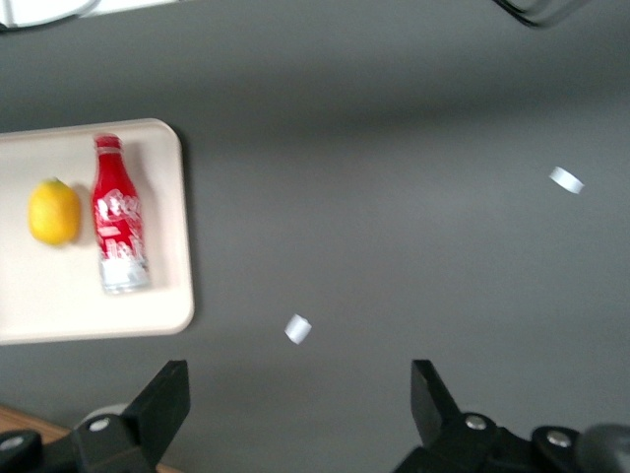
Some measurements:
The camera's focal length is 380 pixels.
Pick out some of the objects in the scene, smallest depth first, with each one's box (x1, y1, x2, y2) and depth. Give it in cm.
- yellow lemon: [29, 178, 81, 245]; 44.1 cm
- red coca-cola bottle: [92, 134, 150, 294]; 44.3 cm
- small white block: [549, 167, 584, 194]; 46.2 cm
- small white block: [284, 314, 311, 344]; 47.3 cm
- white tray: [0, 119, 193, 344]; 48.3 cm

